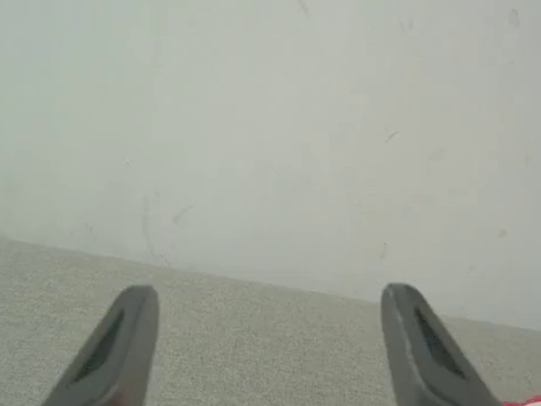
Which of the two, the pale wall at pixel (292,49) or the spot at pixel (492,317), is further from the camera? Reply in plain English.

It's the spot at pixel (492,317).

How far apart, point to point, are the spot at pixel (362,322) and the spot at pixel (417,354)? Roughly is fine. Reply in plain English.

Just about 36 centimeters.

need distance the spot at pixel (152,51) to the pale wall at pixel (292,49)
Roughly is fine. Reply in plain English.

It's about 13 centimeters.

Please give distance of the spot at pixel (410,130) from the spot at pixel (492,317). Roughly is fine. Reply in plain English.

approx 26 centimeters

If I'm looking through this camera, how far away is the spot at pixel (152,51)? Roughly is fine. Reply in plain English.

57 centimeters.

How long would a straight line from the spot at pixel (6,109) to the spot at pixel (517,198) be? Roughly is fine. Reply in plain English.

I get 54 centimeters.

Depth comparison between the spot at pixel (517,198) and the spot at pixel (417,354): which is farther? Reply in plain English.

The spot at pixel (517,198) is more distant.

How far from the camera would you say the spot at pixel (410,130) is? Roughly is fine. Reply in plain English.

It's about 59 centimeters away.

